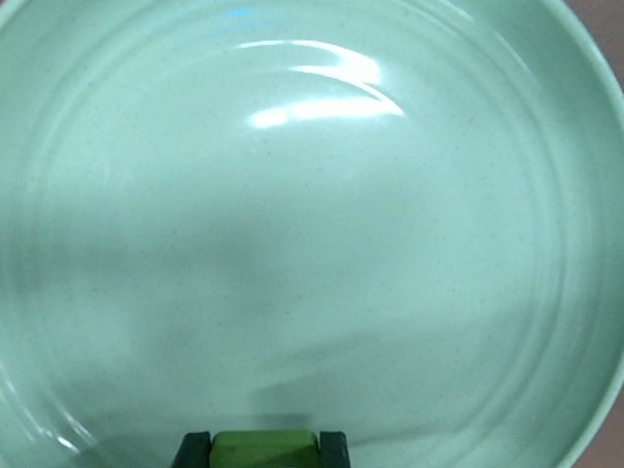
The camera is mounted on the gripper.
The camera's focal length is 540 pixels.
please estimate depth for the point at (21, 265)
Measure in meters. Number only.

0.159

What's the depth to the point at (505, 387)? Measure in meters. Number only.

0.167

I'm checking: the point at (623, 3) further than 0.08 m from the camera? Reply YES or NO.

YES.

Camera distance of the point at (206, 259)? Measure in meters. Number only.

0.164

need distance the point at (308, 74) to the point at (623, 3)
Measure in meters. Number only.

0.093

